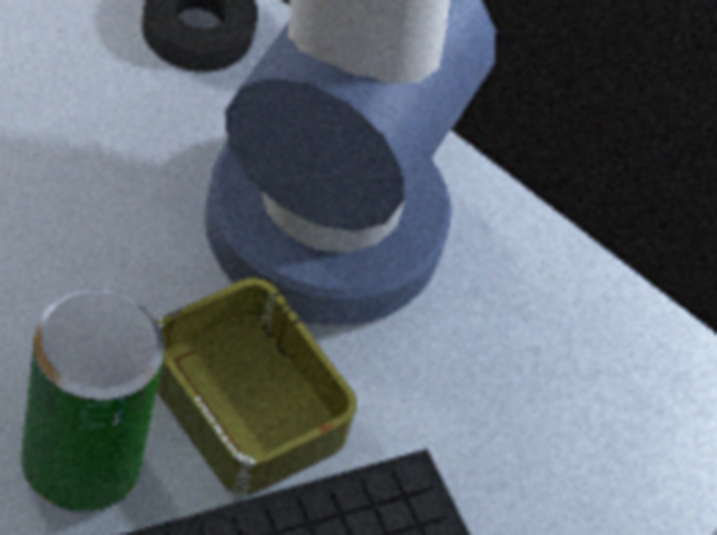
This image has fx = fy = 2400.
The point at column 23, row 327 lies at roughly 1.34 metres from the camera.
In this photo, of the can located at column 89, row 399 and the point at column 394, row 275, the one closer to the camera is the can located at column 89, row 399.
By my estimate, the tray located at column 251, row 388 is 1.34 metres from the camera.
The straight-line distance between the can located at column 89, row 399 and the tray located at column 251, row 388 is 0.17 metres.
